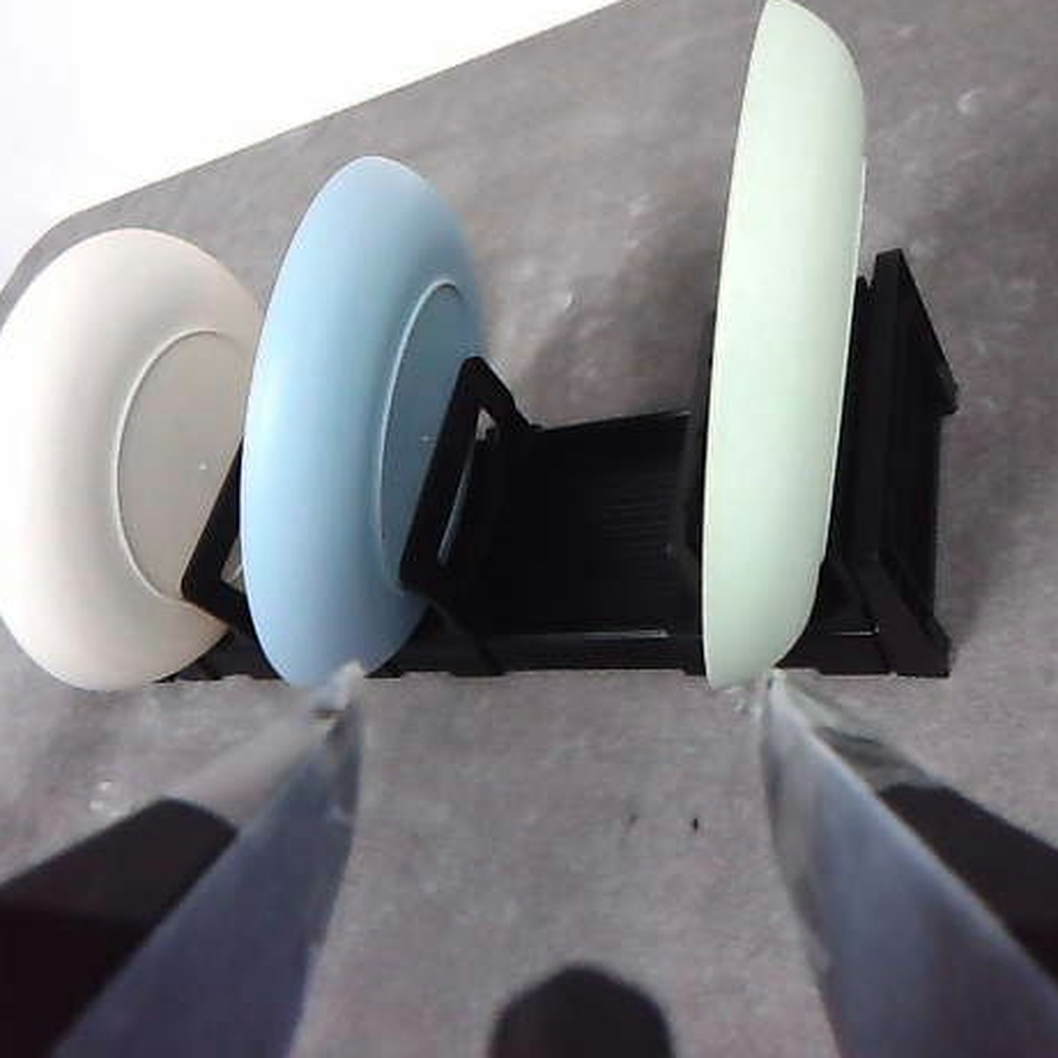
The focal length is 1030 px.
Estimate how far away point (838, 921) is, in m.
0.10
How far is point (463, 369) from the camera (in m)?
0.43
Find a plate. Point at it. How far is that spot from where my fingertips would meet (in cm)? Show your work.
Where the fingertips would meet: pixel (564, 702), depth: about 13.4 cm
Plate: pixel (111, 408), depth: about 40.8 cm
Forward = object depth - fingertip depth = 40.8 - 13.4 = 27.4 cm
Right of the fingertips: about -17.8 cm
Down from the fingertips: about -6.3 cm
Distance = sqrt(forward^2 + right^2 + down^2) = sqrt(27.4^2 + (-17.8)^2 + (-6.3)^2) = 33.3 cm
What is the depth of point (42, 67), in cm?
83.2
